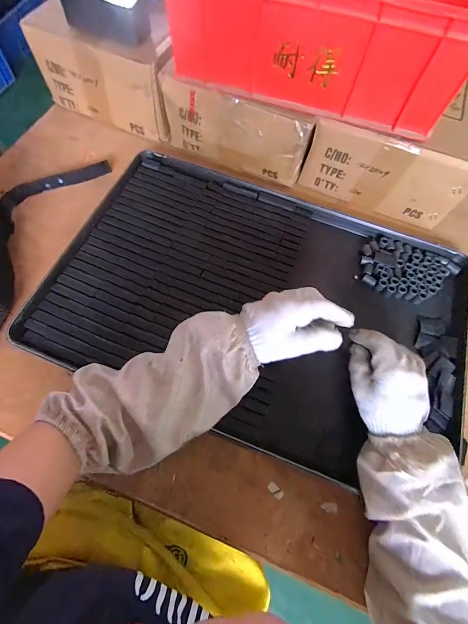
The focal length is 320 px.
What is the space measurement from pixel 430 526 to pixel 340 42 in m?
0.54

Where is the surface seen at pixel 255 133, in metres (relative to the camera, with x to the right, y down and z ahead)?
(0.036, -0.290, 0.501)

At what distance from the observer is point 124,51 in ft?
1.60

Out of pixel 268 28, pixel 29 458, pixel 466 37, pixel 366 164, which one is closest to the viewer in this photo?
pixel 29 458

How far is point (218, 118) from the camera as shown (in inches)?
19.84

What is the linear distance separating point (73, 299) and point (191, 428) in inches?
9.79

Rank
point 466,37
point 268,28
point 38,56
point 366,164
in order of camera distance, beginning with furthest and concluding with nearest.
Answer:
point 38,56
point 366,164
point 268,28
point 466,37

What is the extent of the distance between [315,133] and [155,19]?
33.1 centimetres

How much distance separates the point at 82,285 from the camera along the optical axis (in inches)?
17.79

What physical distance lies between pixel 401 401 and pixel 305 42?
43.9 cm

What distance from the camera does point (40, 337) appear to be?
0.43m

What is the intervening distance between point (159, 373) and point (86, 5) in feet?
1.96

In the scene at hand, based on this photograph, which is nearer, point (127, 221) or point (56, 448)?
point (56, 448)

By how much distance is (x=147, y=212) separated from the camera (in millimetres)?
511

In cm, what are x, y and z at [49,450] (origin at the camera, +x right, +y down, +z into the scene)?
(-17.7, 13.3, 30.8)

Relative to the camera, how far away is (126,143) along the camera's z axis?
59.3 cm

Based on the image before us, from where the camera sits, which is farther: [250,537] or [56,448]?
[250,537]

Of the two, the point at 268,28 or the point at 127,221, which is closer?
the point at 268,28

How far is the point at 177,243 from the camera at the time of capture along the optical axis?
50.2 cm

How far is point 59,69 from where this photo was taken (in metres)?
0.55

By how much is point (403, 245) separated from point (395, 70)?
0.820 feet

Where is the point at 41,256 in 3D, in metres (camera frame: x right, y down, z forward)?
(-0.300, -0.088, 0.488)

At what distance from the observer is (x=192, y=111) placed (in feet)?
1.67
